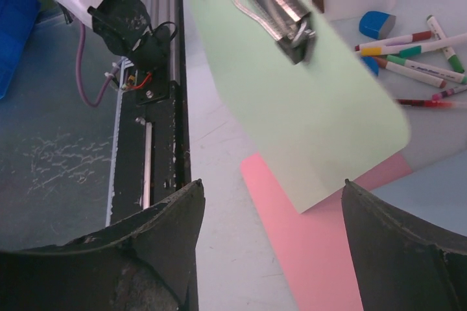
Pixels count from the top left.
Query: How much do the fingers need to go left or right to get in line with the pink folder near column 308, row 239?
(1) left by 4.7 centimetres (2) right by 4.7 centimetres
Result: 2
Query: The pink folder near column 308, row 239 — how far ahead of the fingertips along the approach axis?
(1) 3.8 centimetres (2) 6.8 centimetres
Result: 2
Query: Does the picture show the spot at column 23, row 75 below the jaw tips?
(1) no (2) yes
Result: 1
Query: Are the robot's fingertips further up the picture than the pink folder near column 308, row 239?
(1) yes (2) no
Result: 1
